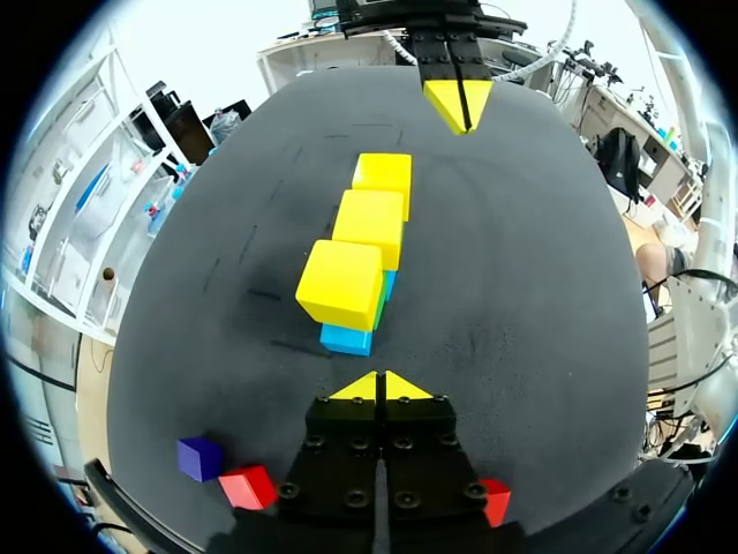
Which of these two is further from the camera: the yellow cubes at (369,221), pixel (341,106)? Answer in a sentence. Measured from the camera, the farther of the yellow cubes at (369,221) and pixel (341,106) is pixel (341,106).
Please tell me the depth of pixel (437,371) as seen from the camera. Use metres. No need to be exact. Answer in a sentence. The range from the camera to pixel (437,371) is 0.16 m.
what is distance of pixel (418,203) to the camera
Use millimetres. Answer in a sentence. In this image, the depth of pixel (418,203) is roughly 225 mm.
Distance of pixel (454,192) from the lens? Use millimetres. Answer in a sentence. In this image, the depth of pixel (454,192) is roughly 229 mm.
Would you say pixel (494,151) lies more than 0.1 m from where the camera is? yep
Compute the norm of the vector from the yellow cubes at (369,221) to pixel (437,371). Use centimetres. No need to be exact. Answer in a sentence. Between the yellow cubes at (369,221) and pixel (437,371), the distance is 11 cm.
